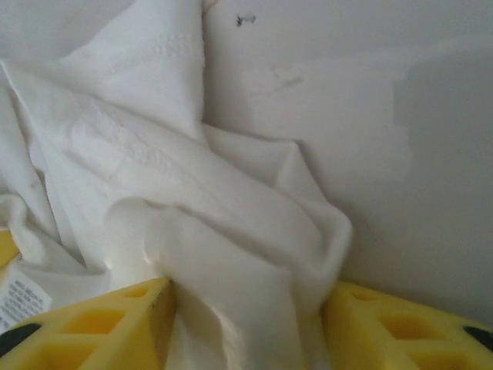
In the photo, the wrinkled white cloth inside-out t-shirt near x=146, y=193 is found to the left of the gripper.
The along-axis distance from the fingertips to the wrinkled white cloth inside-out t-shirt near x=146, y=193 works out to 2 centimeters.
